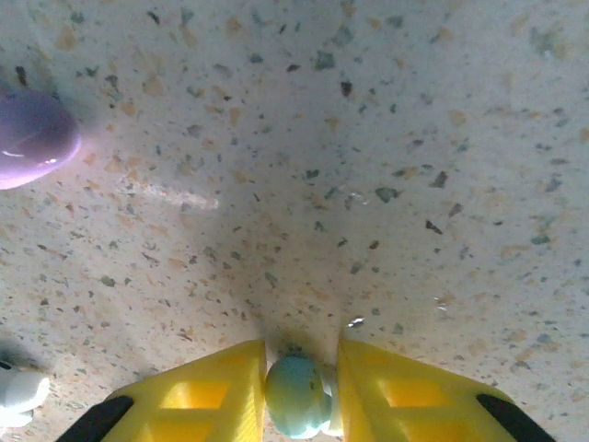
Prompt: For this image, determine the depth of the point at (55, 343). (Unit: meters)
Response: ~0.105 m.

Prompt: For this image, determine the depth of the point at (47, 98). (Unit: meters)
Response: ~0.063 m.

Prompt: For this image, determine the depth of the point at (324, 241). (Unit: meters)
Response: ~0.076 m.

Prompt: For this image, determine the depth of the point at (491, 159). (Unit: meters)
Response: ~0.063 m.

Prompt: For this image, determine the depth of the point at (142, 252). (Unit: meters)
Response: ~0.084 m.

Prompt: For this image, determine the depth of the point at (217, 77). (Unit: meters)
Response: ~0.062 m.

